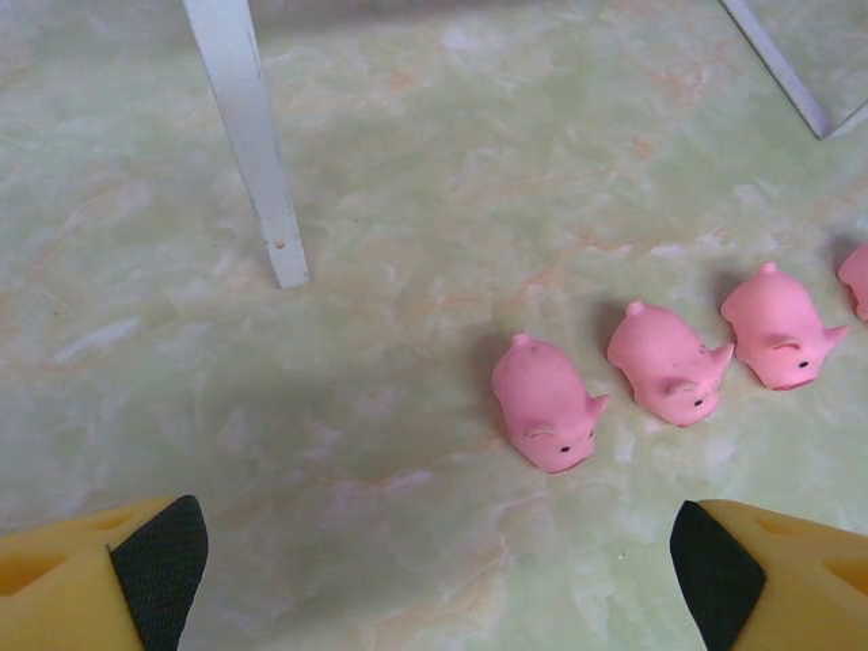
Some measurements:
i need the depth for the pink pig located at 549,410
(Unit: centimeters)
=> 17.8 centimeters.
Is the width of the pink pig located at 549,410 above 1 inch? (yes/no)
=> Yes.
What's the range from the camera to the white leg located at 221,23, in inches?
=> 4.1 inches.
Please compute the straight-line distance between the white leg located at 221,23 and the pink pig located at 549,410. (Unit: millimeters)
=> 140 millimeters.
